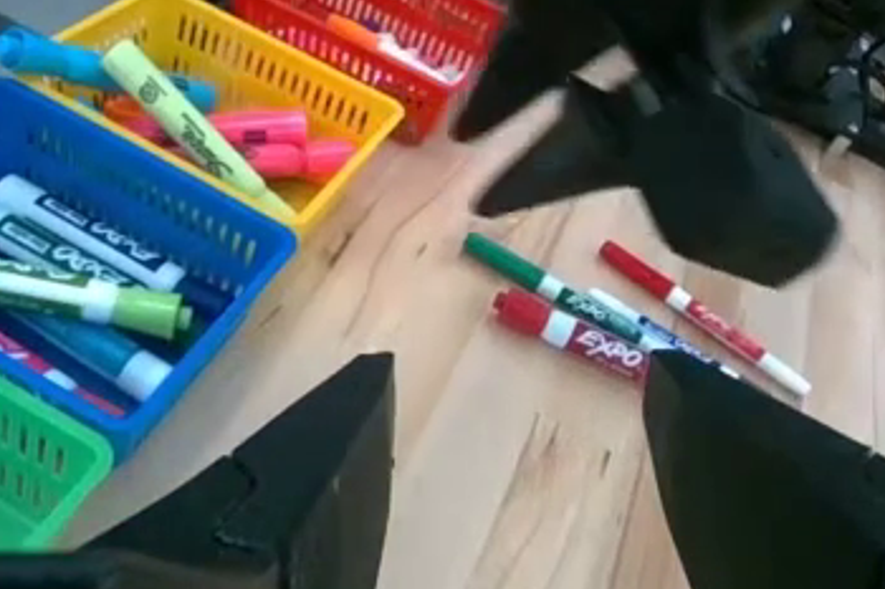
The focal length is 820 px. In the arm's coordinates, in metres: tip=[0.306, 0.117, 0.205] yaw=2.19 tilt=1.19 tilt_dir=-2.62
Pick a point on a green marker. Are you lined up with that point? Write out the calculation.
Green marker: pixel (489, 254)
Going straight down, the gripper lands: below the image
Offset right in the image ≈ 0.058 m
Offset up in the image ≈ 0.256 m
Image right, in the arm's axes = (cos(yaw), sin(yaw)) = (cos(2.19), sin(2.19)) = (-0.580, 0.814)
Image up, in the arm's axes = (-sin(yaw), cos(yaw)) = (-0.814, -0.580)
Move = offset right × image right + offset up × image up = 0.058 × (-0.580, 0.814) + 0.256 × (-0.814, -0.580) = (-0.242, -0.101) m
Goal = tip + move = (0.306, 0.117) + (-0.242, -0.101) = (0.064, 0.016) m
Length of the move = √((-0.242)² + (-0.101)²) = 0.262 m
Lined up (within 0.02 m)? 0.262 ≥ 0.02, so no
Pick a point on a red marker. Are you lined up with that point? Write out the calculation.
Red marker: pixel (658, 284)
Going straight down, the gripper lands: below the image
Offset right in the image ≈ 0.160 m
Offset up in the image ≈ 0.263 m
Image right, in the arm's axes = (cos(yaw), sin(yaw)) = (cos(2.19), sin(2.19)) = (-0.580, 0.814)
Image up, in the arm's axes = (-sin(yaw), cos(yaw)) = (-0.814, -0.580)
Move = offset right × image right + offset up × image up = 0.160 × (-0.580, 0.814) + 0.263 × (-0.814, -0.580) = (-0.307, -0.022) m
Goal = tip + move = (0.306, 0.117) + (-0.307, -0.022) = (-0.001, 0.095) m
Length of the move = √((-0.307)² + (-0.022)²) = 0.308 m
Lined up (within 0.02 m)? 0.308 ≥ 0.02, so no
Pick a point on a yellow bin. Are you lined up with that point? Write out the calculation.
Yellow bin: pixel (203, 44)
Going straight down, the gripper lands: below the image
Offset right in the image ≈ -0.111 m
Offset up in the image ≈ 0.332 m
Image right, in the arm's axes = (cos(yaw), sin(yaw)) = (cos(2.19), sin(2.19)) = (-0.580, 0.814)
Image up, in the arm's axes = (-sin(yaw), cos(yaw)) = (-0.814, -0.580)
Move = offset right × image right + offset up × image up = -0.111 × (-0.580, 0.814) + 0.332 × (-0.814, -0.580) = (-0.206, -0.283) m
Goal = tip + move = (0.306, 0.117) + (-0.206, -0.283) = (0.100, -0.166) m
Length of the move = √((-0.206)² + (-0.283)²) = 0.350 m
Lined up (within 0.02 m)? 0.350 ≥ 0.02, so no
